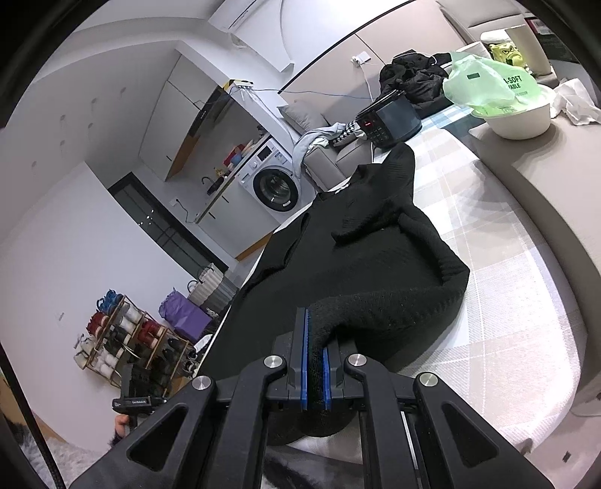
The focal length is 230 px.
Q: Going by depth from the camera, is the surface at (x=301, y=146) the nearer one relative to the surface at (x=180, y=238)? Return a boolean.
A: true
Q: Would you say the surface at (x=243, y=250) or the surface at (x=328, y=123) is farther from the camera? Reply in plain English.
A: That's the surface at (x=243, y=250).
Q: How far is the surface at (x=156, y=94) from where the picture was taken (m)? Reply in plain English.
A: 1.78 meters from the camera.
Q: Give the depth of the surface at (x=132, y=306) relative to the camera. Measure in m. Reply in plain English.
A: Depth: 1.34 meters.
